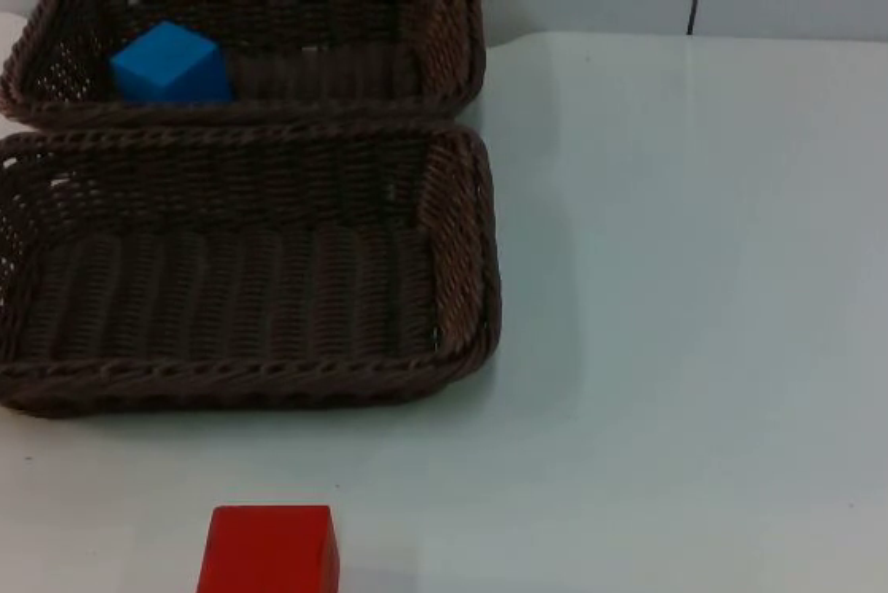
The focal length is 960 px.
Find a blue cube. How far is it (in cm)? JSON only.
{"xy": [172, 64], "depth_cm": 58.6}
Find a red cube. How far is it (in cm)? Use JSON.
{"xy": [272, 565], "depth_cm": 38.7}
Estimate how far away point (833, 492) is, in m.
0.453
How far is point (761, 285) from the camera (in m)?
0.541
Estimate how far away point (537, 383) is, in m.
0.503
